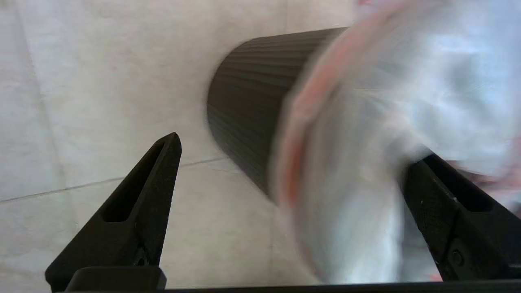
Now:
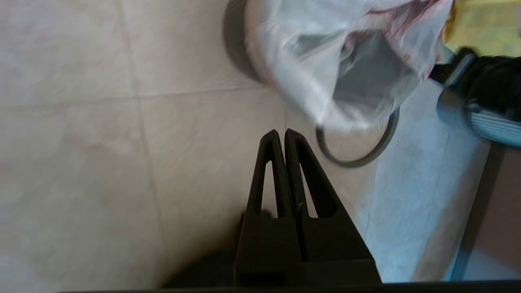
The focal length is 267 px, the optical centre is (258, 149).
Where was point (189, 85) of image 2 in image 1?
hidden
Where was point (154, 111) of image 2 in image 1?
[94, 202]
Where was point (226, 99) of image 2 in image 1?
[200, 174]
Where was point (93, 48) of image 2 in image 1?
out of view
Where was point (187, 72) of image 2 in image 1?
[143, 145]
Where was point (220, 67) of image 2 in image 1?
[191, 134]
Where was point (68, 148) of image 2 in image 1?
out of view
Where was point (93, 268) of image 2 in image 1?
out of view
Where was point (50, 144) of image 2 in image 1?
out of view
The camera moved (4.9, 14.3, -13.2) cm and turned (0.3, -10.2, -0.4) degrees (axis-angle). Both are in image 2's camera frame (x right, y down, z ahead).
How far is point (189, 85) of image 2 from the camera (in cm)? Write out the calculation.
In image 1: hidden, so can't triangulate
Depth ~ 51.6 cm
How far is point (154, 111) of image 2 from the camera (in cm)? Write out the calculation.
In image 1: (94, 202)
Lens distortion: small
With the camera's turn undone = (94, 202) rotated by (-0.3, 10.2, 0.4) degrees = (153, 198)
Parallax in y = 198 - 111 = 87 px
Pixels from centre = 198 - 149 = 49 px
Depth = (focal length * move down - pixels from centre * move ahead) / parallax = (267 * 14.3 - 49 * (-13.2)) / 87 = (3818.1 - (-646.8)) / 87 = 4464.9 / 87 = 51.3 cm
